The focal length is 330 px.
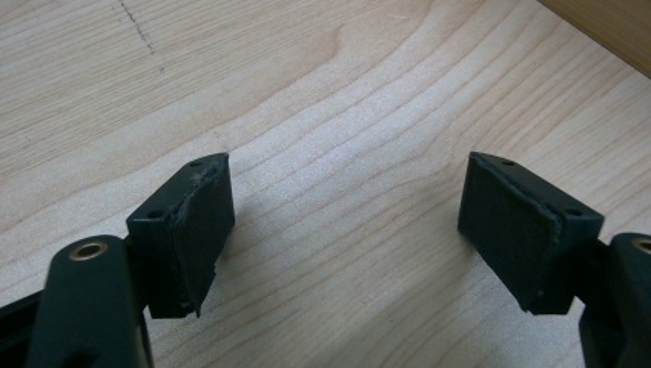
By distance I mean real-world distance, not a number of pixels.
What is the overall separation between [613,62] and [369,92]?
100 mm

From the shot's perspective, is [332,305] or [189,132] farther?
[189,132]

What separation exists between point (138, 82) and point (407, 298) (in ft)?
0.40

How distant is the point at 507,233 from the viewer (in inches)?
3.01

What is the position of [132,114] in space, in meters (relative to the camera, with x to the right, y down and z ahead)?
(-0.069, -0.025, 0.119)

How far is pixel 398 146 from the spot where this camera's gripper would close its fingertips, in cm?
2.2

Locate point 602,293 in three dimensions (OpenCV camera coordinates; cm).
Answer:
(5.0, 2.0, 5.9)

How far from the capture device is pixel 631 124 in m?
0.12

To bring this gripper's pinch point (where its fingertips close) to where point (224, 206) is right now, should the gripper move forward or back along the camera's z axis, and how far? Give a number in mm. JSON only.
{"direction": "back", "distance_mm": 26}

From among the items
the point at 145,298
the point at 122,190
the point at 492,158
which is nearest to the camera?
the point at 145,298

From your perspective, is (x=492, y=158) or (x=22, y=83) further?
(x=22, y=83)

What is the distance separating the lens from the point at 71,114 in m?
0.12

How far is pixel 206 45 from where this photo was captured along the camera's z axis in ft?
0.44

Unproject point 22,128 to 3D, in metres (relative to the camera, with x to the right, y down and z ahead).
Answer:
(-0.106, -0.020, 0.116)

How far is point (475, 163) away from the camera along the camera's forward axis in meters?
0.09

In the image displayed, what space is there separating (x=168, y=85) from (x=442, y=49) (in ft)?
0.36

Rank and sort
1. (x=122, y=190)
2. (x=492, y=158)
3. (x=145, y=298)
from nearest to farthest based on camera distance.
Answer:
1. (x=145, y=298)
2. (x=492, y=158)
3. (x=122, y=190)

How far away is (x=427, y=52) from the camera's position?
13.4 centimetres

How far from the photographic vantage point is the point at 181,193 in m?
0.07

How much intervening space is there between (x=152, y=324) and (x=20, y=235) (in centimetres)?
5.1

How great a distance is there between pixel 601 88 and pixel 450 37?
0.06 metres

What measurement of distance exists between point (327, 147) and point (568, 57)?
0.11 m

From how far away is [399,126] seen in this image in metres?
0.12

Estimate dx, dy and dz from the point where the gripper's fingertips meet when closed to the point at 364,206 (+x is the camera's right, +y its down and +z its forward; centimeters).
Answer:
(0.2, 0.5, -0.6)

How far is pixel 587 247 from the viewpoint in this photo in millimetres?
61

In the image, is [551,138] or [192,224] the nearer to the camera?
[192,224]

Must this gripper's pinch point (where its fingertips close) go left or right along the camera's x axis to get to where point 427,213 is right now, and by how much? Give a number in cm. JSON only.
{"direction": "right", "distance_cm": 2.2}
